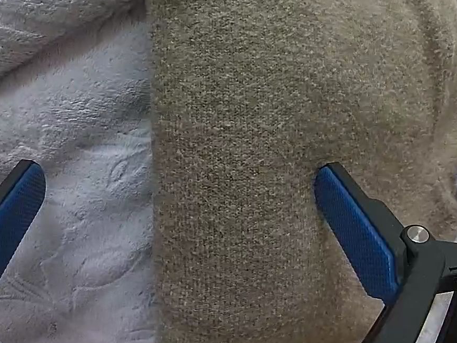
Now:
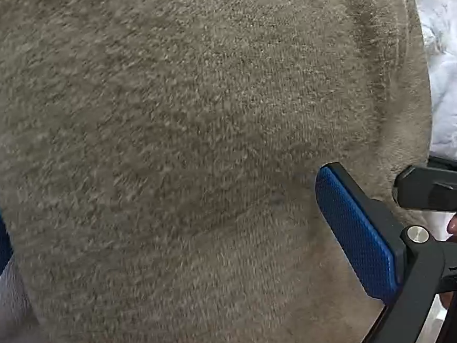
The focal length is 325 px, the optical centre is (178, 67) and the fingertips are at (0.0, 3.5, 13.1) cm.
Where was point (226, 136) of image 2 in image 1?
[337, 99]
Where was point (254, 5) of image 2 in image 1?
[358, 10]
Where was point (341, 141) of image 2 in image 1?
[410, 128]
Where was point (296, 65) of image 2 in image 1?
[383, 60]
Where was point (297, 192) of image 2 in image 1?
[379, 164]
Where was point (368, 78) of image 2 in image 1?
[430, 81]
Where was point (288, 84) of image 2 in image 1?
[378, 73]
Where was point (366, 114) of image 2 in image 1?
[427, 110]
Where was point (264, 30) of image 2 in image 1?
[363, 30]
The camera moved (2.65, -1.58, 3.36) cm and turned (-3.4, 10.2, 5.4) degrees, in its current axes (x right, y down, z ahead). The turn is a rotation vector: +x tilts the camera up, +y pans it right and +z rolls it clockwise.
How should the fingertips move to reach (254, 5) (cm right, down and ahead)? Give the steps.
In image 1: (358, 10)
Lens distortion: too large to triangulate
Depth ~ 11.5 cm
Right of the camera ~ 2.8 cm
Down from the camera ~ -2.3 cm
Offset = (right, down, depth) - fingertips = (2.8, -2.3, 11.5) - (0.0, 3.5, 13.1) = (2.8, -5.8, -1.6) cm
Would the fingertips close on that exact spot? no
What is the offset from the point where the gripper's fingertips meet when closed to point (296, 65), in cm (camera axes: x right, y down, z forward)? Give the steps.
In image 1: (383, 60)
Lens distortion: too large to triangulate
Depth ~ 11.9 cm
Right of the camera ~ 4.6 cm
Down from the camera ~ -0.1 cm
Offset = (right, down, depth) - fingertips = (4.6, -0.1, 11.9) - (0.0, 3.5, 13.1) = (4.6, -3.6, -1.2) cm
Would the fingertips close on that exact spot? no
